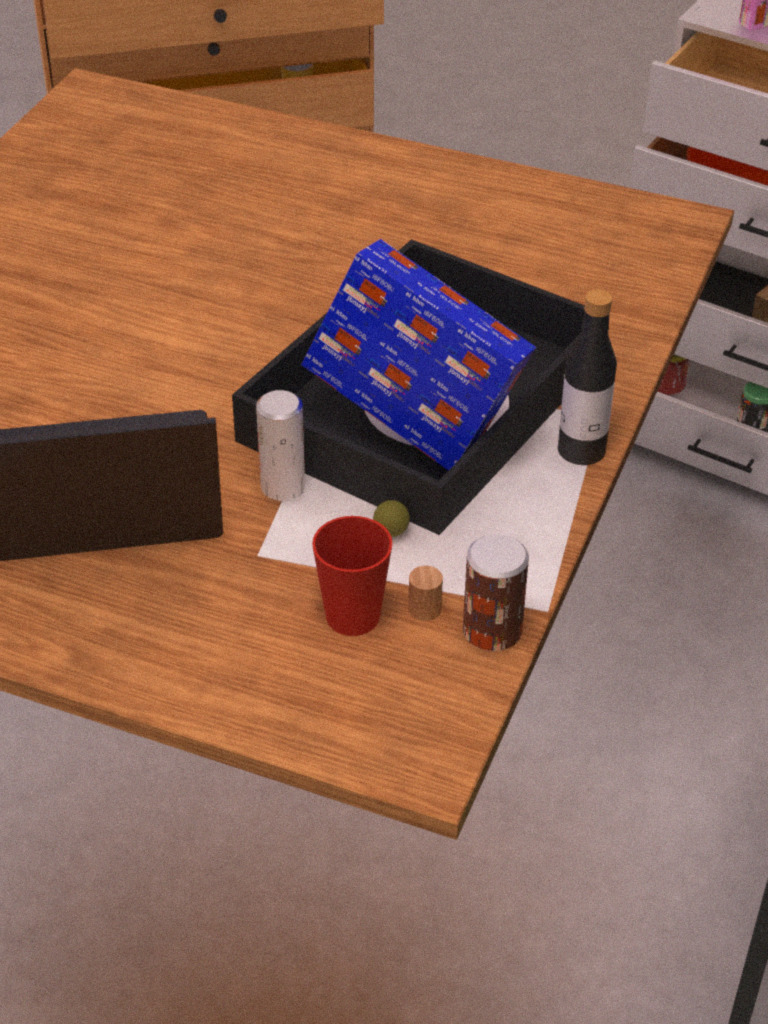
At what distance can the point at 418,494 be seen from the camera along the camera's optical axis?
2004 millimetres

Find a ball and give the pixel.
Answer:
[392, 517]

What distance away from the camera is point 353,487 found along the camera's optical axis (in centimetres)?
206.5

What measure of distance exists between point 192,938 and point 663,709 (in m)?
0.917

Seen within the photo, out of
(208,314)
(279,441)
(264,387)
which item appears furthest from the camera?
(208,314)

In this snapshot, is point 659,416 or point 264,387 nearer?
point 264,387

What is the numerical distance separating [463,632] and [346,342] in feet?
1.267

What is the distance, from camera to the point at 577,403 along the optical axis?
205.6 cm

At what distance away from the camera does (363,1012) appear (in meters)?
2.600

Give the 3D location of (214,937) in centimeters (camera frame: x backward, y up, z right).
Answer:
(-269.3, -66.2, -26.4)

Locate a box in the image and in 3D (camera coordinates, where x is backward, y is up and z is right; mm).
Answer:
[416, 354], at (-2014, 183, 38)

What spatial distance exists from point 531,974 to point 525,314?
3.397 feet

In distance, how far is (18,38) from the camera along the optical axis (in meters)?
4.784

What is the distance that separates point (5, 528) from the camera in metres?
1.942

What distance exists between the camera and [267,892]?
108.42 inches

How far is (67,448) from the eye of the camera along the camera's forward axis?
1846mm

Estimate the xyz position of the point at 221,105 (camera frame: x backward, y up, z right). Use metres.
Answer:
(-2.740, 0.644, -0.257)

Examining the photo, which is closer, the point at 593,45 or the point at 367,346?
the point at 367,346

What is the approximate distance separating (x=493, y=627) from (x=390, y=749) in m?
0.179
